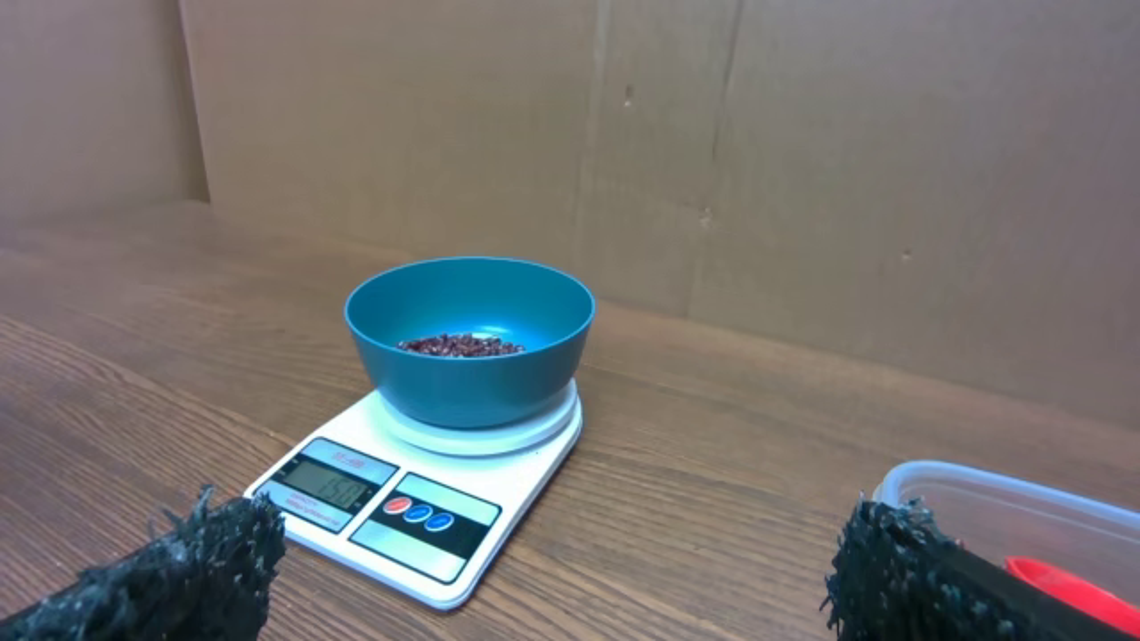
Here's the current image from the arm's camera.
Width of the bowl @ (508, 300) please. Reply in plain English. Maybe 14 centimeters.
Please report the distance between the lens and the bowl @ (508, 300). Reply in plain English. About 47 centimeters.
